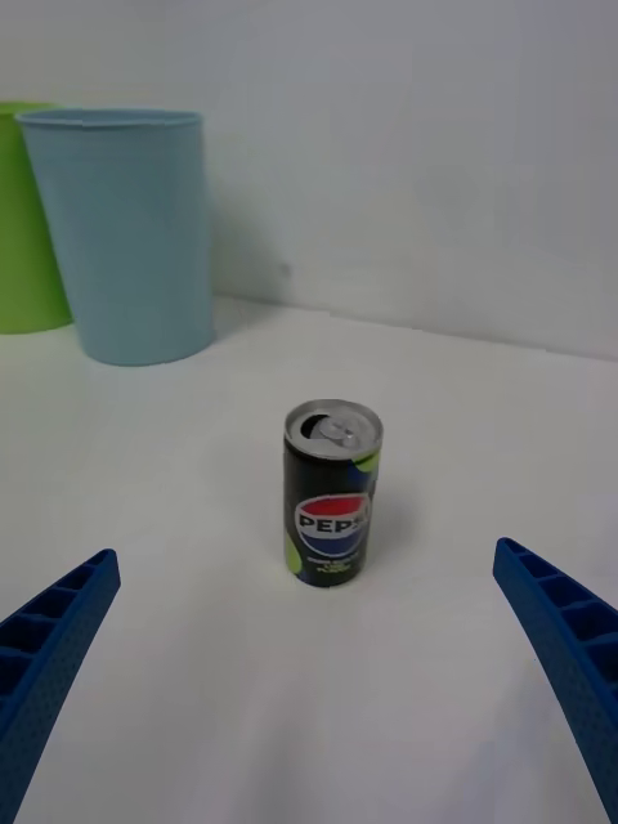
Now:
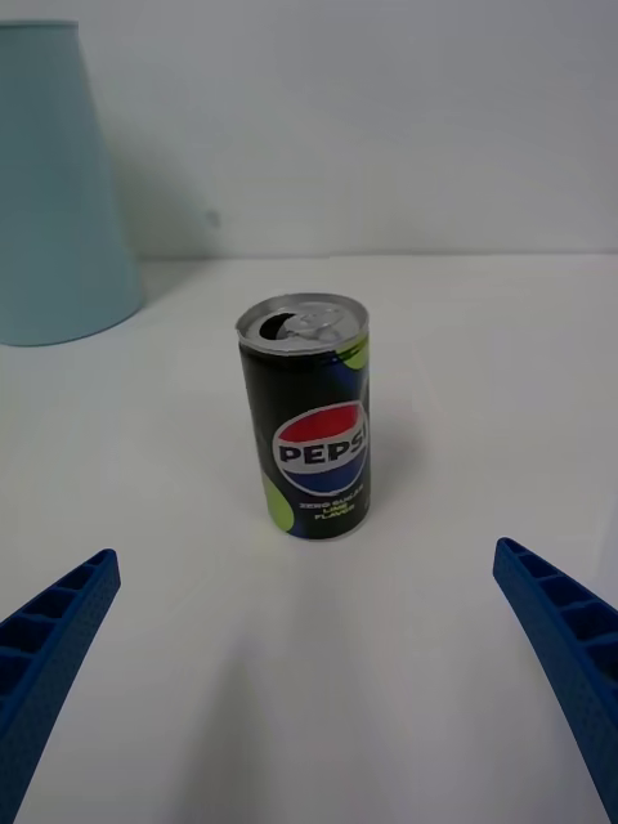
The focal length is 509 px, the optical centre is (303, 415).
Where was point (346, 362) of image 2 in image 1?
[360, 466]
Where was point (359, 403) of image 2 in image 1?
[365, 494]
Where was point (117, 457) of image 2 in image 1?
[173, 483]
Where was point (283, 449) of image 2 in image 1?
[302, 517]
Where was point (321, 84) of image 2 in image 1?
[398, 177]
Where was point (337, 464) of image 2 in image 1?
[341, 535]
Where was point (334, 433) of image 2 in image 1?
[341, 513]
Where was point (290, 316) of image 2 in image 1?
[324, 417]
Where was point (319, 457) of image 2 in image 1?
[328, 528]
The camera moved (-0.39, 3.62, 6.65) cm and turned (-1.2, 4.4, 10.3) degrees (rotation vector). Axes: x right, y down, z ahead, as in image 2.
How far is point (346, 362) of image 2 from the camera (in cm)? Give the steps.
Match in image 1: (360, 466)
Lens distortion: small
With the camera's turn undone = (360, 466) rotated by (1.2, -4.4, -10.3) degrees = (328, 448)
Disparity in y = 448 - 362 = 86 px
Pixels from centre = 448 - 415 = 33 px
Depth = (focal length * move down - pixels from centre * move ahead) / disparity = (509 * 3.62 - 33 * 6.65) / 86 = (1842.58 - 219.45) / 86 = 1623.13 / 86 = 18.9 cm
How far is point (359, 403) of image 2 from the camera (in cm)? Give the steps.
Match in image 1: (365, 494)
Lens distortion: small
With the camera's turn undone = (365, 494) rotated by (1.2, -4.4, -10.3) degrees = (338, 474)
Disparity in y = 474 - 403 = 71 px
Pixels from centre = 474 - 415 = 59 px
Depth = (focal length * move down - pixels from centre * move ahead) / disparity = (509 * 3.62 - 59 * 6.65) / 71 = (1842.58 - 392.35) / 71 = 1450.23 / 71 = 20.4 cm
